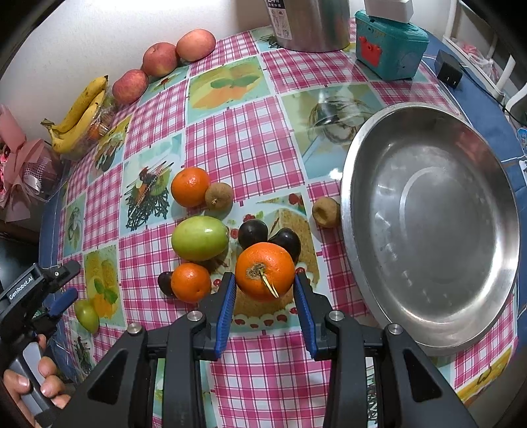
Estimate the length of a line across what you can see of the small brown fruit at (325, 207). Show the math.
Actual span ≈ 2.5 cm
Endpoints: (325, 196), (326, 228)
Apparent span = √((326 − 325)² + (228 − 196)²) = 32 px
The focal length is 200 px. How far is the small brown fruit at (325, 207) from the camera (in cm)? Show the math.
Distance from the camera = focal length × actual span / apparent span = 200 × 2.5 / 32 = 15.6 cm
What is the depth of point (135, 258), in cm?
21.1
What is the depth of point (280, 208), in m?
0.179
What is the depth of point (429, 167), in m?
0.147
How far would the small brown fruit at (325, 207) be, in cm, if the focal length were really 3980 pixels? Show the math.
Distance from the camera = focal length × actual span / apparent span = 3980 × 2.5 / 32 = 310.9 cm
